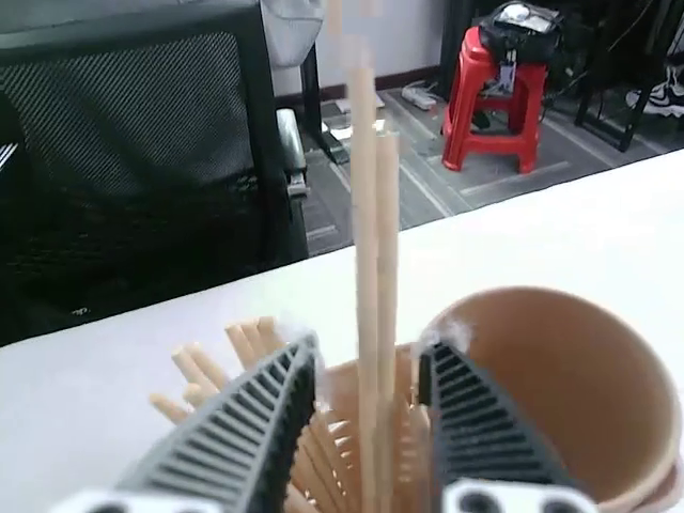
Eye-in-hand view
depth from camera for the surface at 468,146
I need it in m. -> 1.605m
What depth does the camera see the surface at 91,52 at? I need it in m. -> 0.462m
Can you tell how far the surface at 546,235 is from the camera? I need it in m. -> 0.399m
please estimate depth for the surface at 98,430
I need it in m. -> 0.304m
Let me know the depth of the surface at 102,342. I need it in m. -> 0.346m
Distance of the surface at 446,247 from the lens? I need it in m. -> 0.394m
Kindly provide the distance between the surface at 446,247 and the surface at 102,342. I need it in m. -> 0.269m
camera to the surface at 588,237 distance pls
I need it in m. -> 0.397m
